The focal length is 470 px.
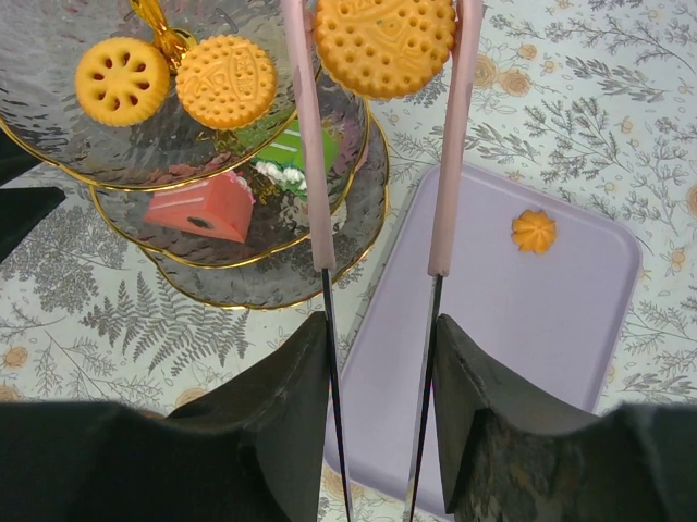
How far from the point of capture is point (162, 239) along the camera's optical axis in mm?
326

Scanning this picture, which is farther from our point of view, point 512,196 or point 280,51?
point 512,196

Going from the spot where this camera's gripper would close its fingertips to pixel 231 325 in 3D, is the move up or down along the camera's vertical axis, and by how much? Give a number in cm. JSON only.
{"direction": "down", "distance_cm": 4.0}

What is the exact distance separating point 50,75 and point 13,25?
24 mm

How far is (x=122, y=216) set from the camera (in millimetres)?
325

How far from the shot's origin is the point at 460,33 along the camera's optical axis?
0.145m

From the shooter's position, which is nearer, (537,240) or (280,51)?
(280,51)

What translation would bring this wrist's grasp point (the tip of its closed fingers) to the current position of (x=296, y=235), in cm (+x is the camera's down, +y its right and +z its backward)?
(-3.7, -4.4, -16.3)

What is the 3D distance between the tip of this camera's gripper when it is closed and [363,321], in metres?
0.282

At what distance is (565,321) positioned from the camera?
1.386 feet

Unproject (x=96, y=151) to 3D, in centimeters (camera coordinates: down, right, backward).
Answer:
(-5.0, -11.6, -22.6)

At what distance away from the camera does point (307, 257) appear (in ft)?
1.466

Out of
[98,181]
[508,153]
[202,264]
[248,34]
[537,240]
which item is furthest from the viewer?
[508,153]

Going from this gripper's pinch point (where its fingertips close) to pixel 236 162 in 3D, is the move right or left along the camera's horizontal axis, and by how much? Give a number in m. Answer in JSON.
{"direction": "left", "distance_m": 0.061}

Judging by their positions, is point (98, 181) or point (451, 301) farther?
point (451, 301)

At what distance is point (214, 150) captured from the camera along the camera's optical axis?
0.746ft

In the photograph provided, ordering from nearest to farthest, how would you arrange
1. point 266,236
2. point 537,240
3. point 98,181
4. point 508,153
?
point 98,181 < point 266,236 < point 537,240 < point 508,153

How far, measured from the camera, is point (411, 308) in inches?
17.09

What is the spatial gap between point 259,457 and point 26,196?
0.404 m

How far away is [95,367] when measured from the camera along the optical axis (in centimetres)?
44.4

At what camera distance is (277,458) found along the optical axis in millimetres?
72

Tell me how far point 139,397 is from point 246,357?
0.101 metres

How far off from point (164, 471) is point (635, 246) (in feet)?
1.564

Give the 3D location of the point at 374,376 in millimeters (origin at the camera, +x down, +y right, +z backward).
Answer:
(105, 24, -425)

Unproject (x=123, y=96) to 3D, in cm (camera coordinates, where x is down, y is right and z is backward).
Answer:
(-7.8, -10.6, -23.2)

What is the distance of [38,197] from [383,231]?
0.284 meters

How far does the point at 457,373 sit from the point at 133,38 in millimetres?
229
